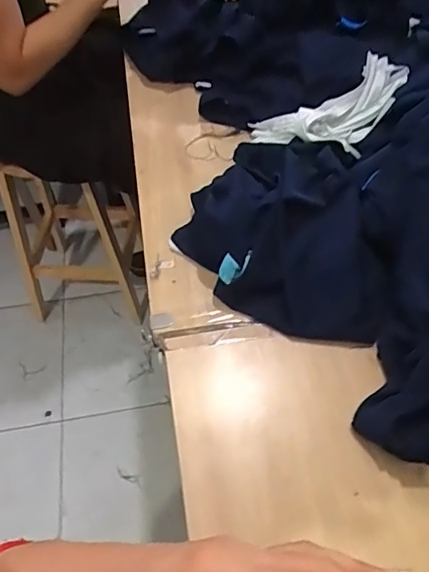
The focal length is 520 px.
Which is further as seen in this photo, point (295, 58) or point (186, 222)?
point (295, 58)

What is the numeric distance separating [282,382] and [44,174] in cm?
80.4

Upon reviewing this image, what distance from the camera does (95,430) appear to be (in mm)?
1466

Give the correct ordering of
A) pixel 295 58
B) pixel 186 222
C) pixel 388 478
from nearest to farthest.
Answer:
pixel 388 478 < pixel 186 222 < pixel 295 58

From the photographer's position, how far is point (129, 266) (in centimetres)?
167.0

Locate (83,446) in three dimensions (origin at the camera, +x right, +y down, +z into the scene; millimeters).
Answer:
(-353, 432, 1437)

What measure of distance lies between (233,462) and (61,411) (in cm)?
105.3

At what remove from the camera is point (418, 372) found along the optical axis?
547mm

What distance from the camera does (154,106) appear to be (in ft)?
3.207

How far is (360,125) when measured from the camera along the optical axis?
79.0cm

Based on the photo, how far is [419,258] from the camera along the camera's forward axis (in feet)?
1.962

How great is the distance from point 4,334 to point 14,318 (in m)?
0.074

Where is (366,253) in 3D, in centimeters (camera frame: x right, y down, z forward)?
(19.1, -4.1, 65.0)

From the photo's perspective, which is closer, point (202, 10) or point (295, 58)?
point (295, 58)

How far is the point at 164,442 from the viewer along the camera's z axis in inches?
55.54

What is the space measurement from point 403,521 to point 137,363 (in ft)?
3.714

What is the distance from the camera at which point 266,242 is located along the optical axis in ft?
2.151

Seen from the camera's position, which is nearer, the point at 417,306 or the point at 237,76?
the point at 417,306

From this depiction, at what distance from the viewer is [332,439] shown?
571 millimetres

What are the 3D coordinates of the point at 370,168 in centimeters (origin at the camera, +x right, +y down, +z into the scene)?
(22.1, -16.6, 72.8)

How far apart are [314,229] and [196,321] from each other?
19.3 centimetres

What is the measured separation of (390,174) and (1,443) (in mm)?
1273

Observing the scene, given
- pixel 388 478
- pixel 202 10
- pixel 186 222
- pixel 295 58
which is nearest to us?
pixel 388 478
